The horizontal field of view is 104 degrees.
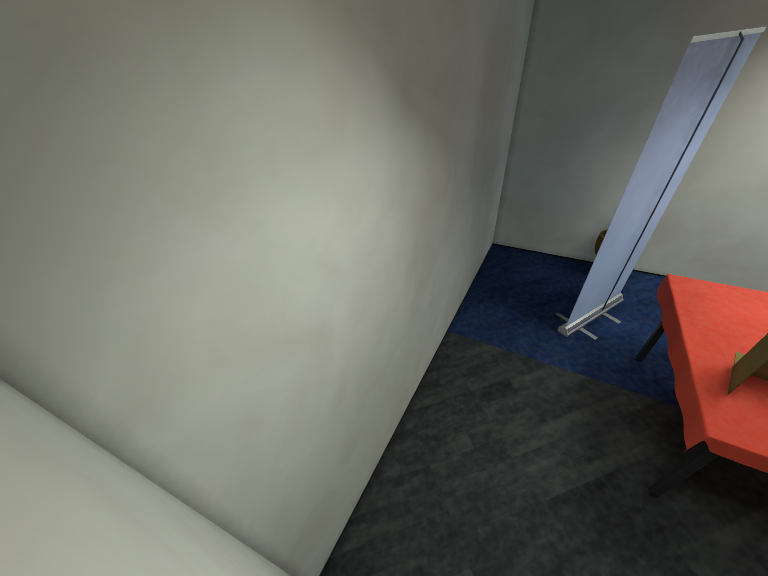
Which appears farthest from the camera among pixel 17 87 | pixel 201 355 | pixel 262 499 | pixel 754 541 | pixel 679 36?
pixel 679 36

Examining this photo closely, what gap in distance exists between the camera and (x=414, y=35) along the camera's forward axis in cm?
101.0

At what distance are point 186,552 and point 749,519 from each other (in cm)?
263.5

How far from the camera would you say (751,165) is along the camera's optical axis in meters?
2.372

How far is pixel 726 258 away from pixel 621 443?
89.38 inches

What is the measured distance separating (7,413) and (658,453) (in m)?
2.716

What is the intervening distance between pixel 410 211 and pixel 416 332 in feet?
2.781

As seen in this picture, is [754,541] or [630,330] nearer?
[754,541]

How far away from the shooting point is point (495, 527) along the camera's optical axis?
1.620 meters

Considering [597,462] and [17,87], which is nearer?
[17,87]

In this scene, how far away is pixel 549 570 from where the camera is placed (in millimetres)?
1475

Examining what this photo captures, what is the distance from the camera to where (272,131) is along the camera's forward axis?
62.9cm

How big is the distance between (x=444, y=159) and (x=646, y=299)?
2.679m

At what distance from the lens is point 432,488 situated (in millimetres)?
1783

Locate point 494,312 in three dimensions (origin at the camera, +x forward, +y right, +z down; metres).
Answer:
(2.888, 1.064, 0.236)

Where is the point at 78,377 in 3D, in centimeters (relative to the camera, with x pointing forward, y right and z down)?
(44.8, -45.6, 13.4)

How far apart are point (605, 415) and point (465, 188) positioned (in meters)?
1.820

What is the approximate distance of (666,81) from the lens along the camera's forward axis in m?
2.336

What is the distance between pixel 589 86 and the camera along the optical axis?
2.564 metres

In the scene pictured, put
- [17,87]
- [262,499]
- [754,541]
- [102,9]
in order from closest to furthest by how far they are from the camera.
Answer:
[17,87] → [102,9] → [262,499] → [754,541]

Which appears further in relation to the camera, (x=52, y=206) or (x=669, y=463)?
(x=669, y=463)

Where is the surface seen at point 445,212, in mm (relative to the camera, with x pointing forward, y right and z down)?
(1803, 370, -454)

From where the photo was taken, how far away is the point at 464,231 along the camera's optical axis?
7.713 ft
